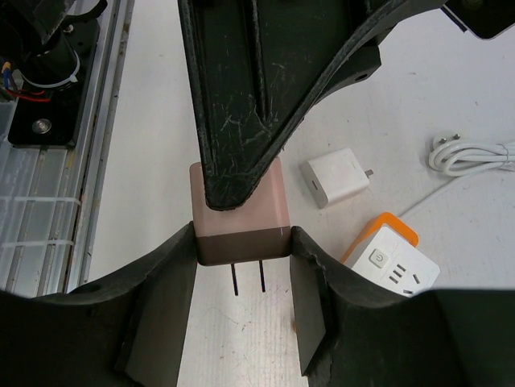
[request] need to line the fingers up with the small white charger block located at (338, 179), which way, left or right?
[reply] Right
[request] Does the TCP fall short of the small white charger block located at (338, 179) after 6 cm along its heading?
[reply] Yes
